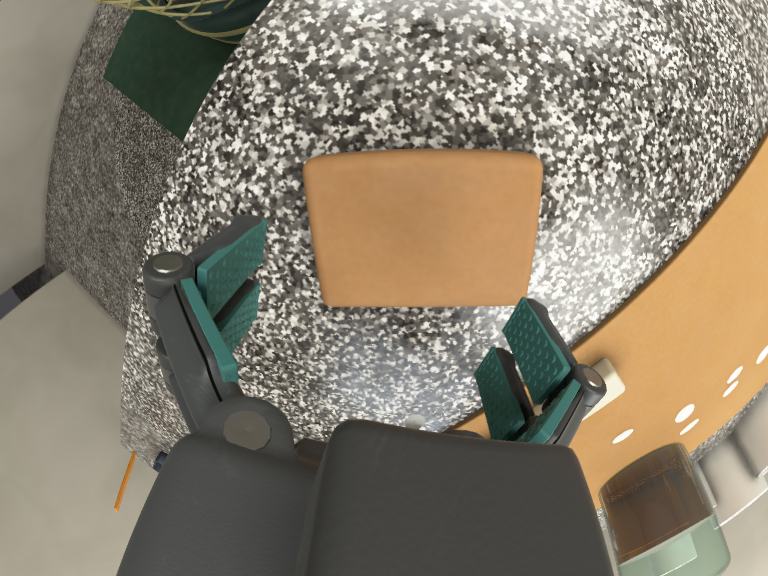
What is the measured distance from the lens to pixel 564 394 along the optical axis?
0.078m

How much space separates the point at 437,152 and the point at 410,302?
0.093 m

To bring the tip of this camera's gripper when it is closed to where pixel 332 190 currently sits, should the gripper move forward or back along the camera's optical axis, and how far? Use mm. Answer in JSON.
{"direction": "forward", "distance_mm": 32}

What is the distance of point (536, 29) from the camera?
0.129 m

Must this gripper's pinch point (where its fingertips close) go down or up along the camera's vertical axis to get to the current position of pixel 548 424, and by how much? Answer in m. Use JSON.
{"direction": "down", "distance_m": 0.026}

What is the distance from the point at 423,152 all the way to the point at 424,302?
92 millimetres

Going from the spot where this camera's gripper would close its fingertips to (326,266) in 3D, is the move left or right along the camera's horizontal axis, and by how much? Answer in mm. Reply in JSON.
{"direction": "left", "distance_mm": 36}

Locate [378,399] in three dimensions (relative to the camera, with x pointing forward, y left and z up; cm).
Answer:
(28.8, 0.5, -10.7)

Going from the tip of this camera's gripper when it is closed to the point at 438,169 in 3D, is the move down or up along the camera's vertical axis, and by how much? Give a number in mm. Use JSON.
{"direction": "up", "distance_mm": 72}

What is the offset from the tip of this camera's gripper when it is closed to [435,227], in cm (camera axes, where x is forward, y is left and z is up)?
(3.7, -2.9, 4.3)

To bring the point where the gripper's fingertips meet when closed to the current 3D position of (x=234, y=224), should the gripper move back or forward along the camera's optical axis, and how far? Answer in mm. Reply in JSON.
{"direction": "back", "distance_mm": 31}

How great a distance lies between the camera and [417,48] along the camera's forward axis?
0.146 m

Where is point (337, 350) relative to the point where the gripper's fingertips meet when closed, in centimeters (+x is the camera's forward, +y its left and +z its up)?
(12.5, 4.0, -4.5)

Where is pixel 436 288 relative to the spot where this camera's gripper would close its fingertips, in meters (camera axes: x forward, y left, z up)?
(0.056, -0.032, 0.008)

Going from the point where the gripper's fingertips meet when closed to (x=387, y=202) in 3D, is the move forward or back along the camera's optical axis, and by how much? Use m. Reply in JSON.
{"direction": "forward", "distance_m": 0.033}

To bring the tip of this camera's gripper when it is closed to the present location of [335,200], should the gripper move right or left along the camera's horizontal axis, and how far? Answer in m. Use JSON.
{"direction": "left", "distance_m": 0.028}

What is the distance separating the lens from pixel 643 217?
0.177m

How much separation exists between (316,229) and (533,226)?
128 mm

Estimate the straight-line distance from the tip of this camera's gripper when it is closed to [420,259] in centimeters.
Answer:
5.8

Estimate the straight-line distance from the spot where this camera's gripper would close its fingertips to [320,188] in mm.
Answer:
80
